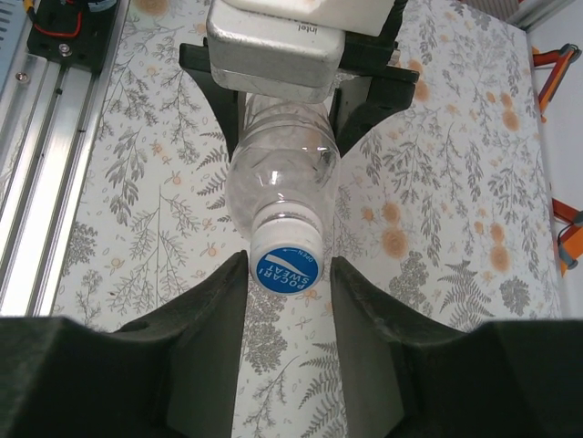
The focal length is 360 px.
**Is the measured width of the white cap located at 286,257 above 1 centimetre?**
yes

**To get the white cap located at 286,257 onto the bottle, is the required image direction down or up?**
up

